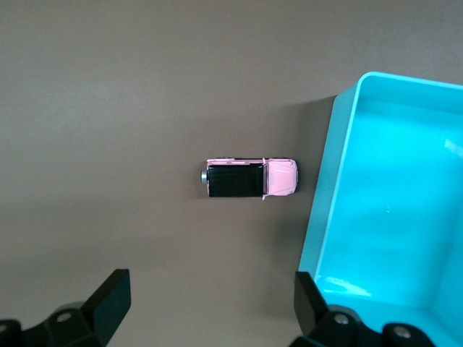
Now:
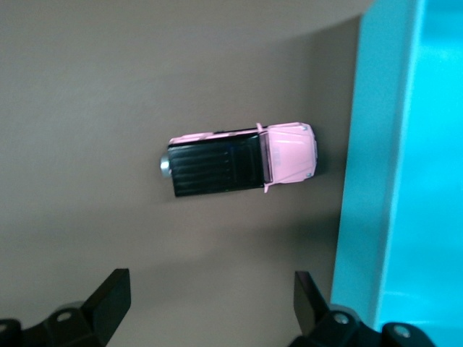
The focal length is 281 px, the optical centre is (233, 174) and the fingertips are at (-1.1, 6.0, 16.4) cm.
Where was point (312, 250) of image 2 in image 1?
[289, 239]
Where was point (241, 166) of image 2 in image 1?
[250, 183]
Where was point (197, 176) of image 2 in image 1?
[224, 186]
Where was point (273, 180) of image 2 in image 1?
[268, 193]
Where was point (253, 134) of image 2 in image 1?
[260, 164]
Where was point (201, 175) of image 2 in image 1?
[226, 185]
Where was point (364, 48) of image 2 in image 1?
[333, 117]
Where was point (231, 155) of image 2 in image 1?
[245, 176]
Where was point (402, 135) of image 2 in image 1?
[339, 171]
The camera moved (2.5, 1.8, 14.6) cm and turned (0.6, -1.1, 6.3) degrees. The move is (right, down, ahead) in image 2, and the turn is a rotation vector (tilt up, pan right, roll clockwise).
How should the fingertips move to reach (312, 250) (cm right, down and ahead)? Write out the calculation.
In image 1: (289, 239)
Lens distortion: small, but there's too little parallax to triangulate reliably
Depth ≈ 27.6 cm
Right of the camera = (x - centre x) · depth / focal length = (312 - 233) · 27.6 / 281 = 7.8 cm
Down from the camera = (y - centre y) · depth / focal length = (250 - 174) · 27.6 / 281 = 7.5 cm
Offset = (right, down, depth) - fingertips = (7.8, 7.5, 27.6) - (-1.1, 6.0, 16.4) = (8.9, 1.5, 11.2) cm
Would the fingertips close on that exact spot? no
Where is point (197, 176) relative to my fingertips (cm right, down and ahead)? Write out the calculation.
In image 1: (224, 186)
Lens distortion: small
Corrected for the turn = (224, 186) rotated by (-0.6, 1.1, -6.3) degrees = (231, 190)
Parallax in x = 231 - 197 = 34 px
Pixels from centre = 231 - 233 = -2 px
Depth = (focal length · move right - pixels from centre · move ahead) / parallax = (281 · 2.5 - (-2) · 14.6) / 34 = (702.5 - (-29.2)) / 34 = 731.7 / 34 = 21.5 cm
Right of the camera = (x - centre x) · depth / focal length = (197 - 233) · 21.5 / 281 = -2.8 cm
Down from the camera = (y - centre y) · depth / focal length = (176 - 174) · 21.5 / 281 = 0.2 cm
Offset = (right, down, depth) - fingertips = (-2.8, 0.2, 21.5) - (-1.1, 6.0, 16.4) = (-1.7, -5.8, 5.1) cm
Would the fingertips close on that exact spot? no
